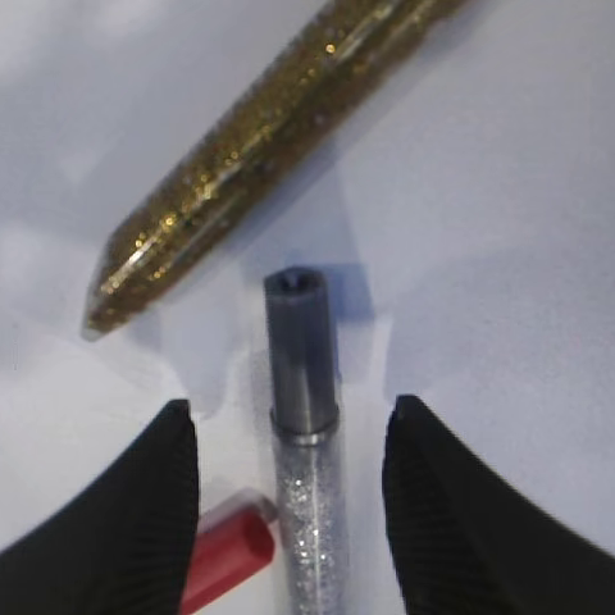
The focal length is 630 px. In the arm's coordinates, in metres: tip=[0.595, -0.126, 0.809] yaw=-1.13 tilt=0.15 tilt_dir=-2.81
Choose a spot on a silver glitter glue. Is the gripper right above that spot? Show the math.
Silver glitter glue: pixel (305, 423)
Where the gripper would land: (289, 415)
Error right in the picture ~ 0.003 m
Error up in the picture ~ 0.002 m
Picture right, in the arm's axes = (cos(yaw), sin(yaw)) = (cos(-1.13), sin(-1.13)) = (0.427, -0.904)
Picture up, in the arm's axes = (-sin(yaw), cos(yaw)) = (0.904, 0.427)
Move = error right * picture right + error up * picture up = 0.003 * (0.427, -0.904) + 0.002 * (0.904, 0.427) = (0.003, -0.002) m
Goal = tip + move = (0.595, -0.126) + (0.003, -0.002) = (0.598, -0.128) m
Length of the move = sqrt(0.003**2 + (-0.002)**2) = 0.004 m
Lined up (within 0.02 m)? 0.004 < 0.02, so yes
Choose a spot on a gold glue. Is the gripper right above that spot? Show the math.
Gold glue: pixel (253, 142)
Where the gripper would land: (289, 415)
Error right in the picture ~ -0.005 m
Error up in the picture ~ 0.054 m
Picture right, in the arm's axes = (cos(yaw), sin(yaw)) = (cos(-1.13), sin(-1.13)) = (0.427, -0.904)
Picture up, in the arm's axes = (-sin(yaw), cos(yaw)) = (0.904, 0.427)
Move = error right * picture right + error up * picture up = -0.005 * (0.427, -0.904) + 0.054 * (0.904, 0.427) = (0.047, 0.028) m
Goal = tip + move = (0.595, -0.126) + (0.047, 0.028) = (0.642, -0.098) m
Length of the move = sqrt(0.047**2 + 0.028**2) = 0.055 m
Lined up (within 0.02 m)? 0.055 >= 0.02, so no
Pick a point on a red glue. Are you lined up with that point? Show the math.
Red glue: pixel (224, 556)
Where the gripper would land: (289, 415)
Error right in the picture ~ -0.014 m
Error up in the picture ~ -0.040 m
Picture right, in the arm's axes = (cos(yaw), sin(yaw)) = (cos(-1.13), sin(-1.13)) = (0.427, -0.904)
Picture up, in the arm's axes = (-sin(yaw), cos(yaw)) = (0.904, 0.427)
Move = error right * picture right + error up * picture up = -0.014 * (0.427, -0.904) + (-0.040) * (0.904, 0.427) = (-0.042, -0.004) m
Goal = tip + move = (0.595, -0.126) + (-0.042, -0.004) = (0.553, -0.130) m
Length of the move = sqrt((-0.042)**2 + (-0.004)**2) = 0.042 m
Lined up (within 0.02 m)? 0.042 >= 0.02, so no
